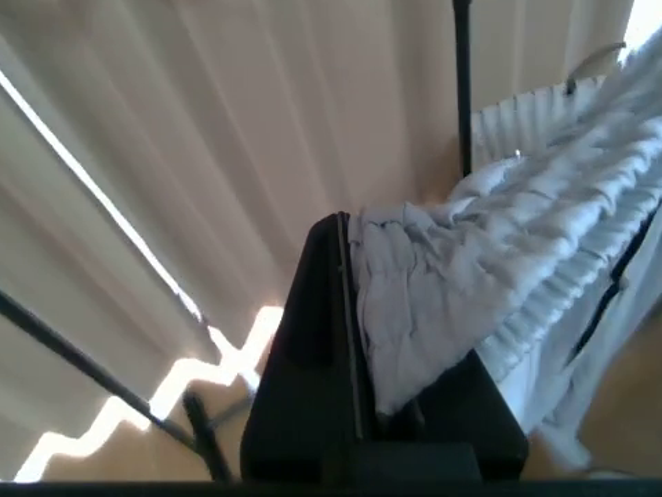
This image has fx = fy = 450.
(1) Which one is more distant from the lens: point [588, 43] or point [637, 447]?
Solution: point [588, 43]
(2) Give me the range from the camera to point [294, 218]. In millimeters, please. No need to be exact.
Solution: 1126
(3) Would you say point [149, 105] sits under 500mm away from the camera? Yes or no?
Solution: no
(4) How far is point [222, 220] from point [149, 105]? In millimeters, please. No need to be exact.
Solution: 300
(5) distance from camera to point [222, 220]? In millimeters, please. No need to be exact.
Solution: 1011
